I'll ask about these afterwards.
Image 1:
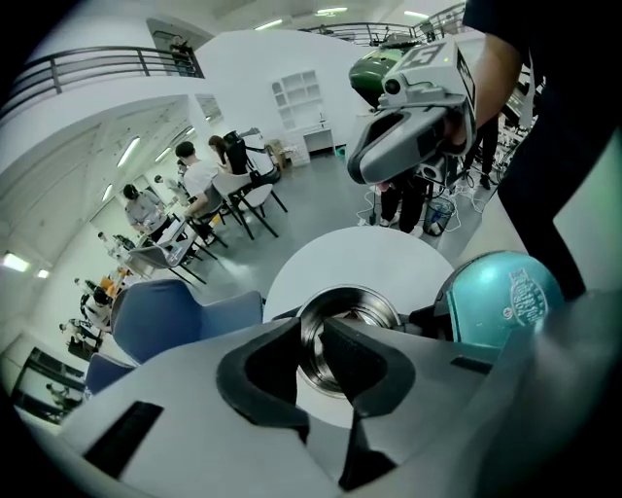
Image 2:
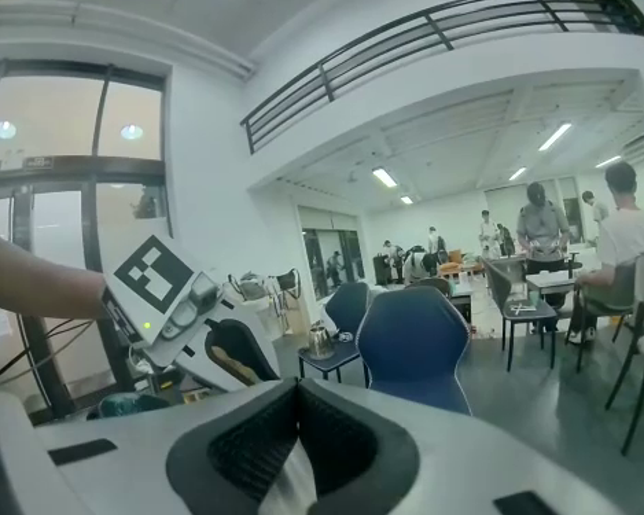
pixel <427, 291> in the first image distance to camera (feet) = 1
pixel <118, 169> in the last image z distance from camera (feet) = 6
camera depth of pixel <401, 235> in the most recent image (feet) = 24
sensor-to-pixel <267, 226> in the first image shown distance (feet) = 5
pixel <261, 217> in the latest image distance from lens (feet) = 12
